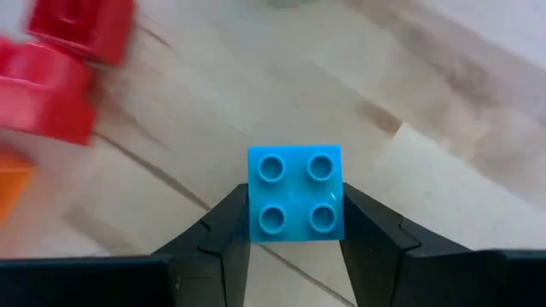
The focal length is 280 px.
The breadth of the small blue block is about thirty-one millimetres.
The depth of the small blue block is ninety-two millimetres.
